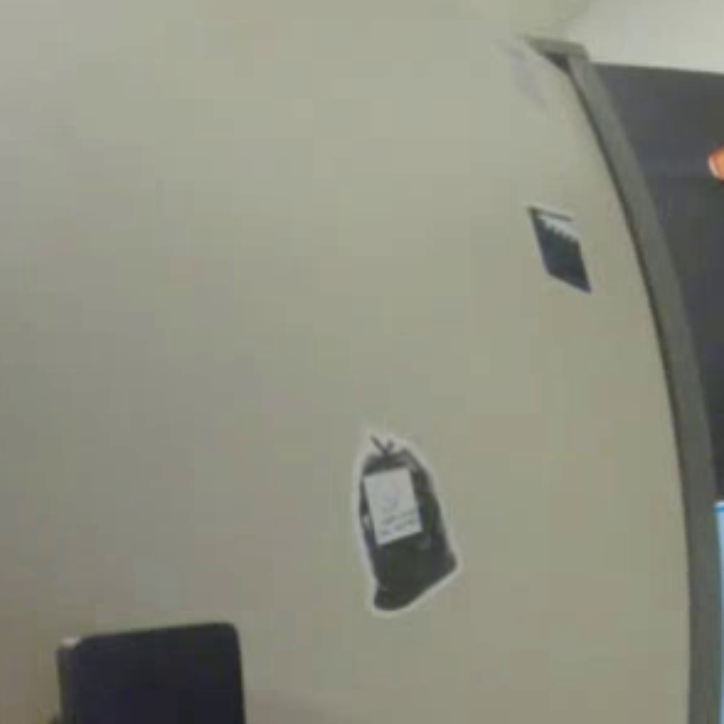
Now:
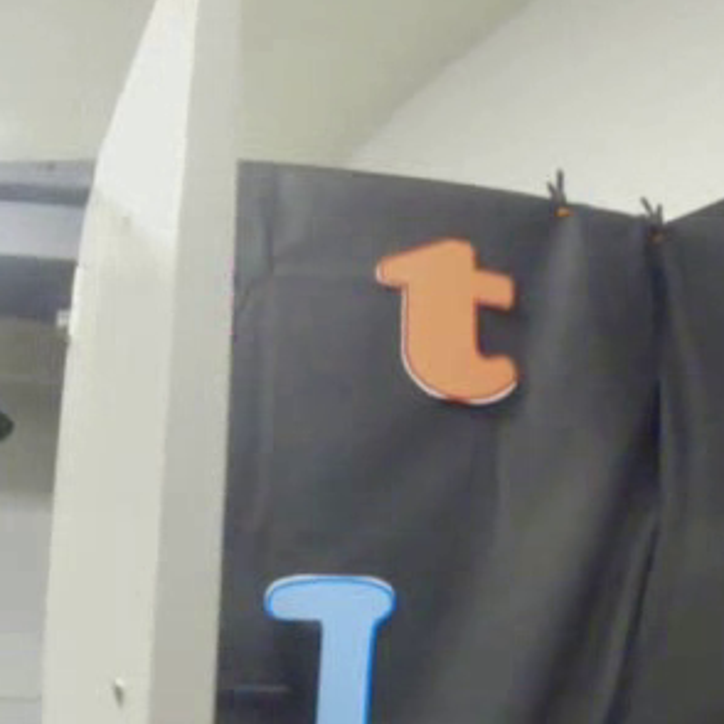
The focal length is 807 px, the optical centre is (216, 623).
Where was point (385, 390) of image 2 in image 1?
out of view
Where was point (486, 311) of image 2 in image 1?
out of view
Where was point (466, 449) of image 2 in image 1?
out of view
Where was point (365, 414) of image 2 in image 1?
out of view
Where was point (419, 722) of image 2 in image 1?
out of view
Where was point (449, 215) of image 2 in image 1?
out of view
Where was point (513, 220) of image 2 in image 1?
out of view
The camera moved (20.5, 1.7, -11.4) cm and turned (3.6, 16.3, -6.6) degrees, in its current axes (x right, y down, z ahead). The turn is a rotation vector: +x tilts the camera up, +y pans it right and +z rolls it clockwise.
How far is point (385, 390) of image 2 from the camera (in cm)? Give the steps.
In image 1: out of view, so can't triangulate
Estimated depth ≈ 91.9 cm
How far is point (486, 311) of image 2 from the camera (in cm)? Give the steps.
In image 1: out of view, so can't triangulate
Estimated depth ≈ 91.6 cm
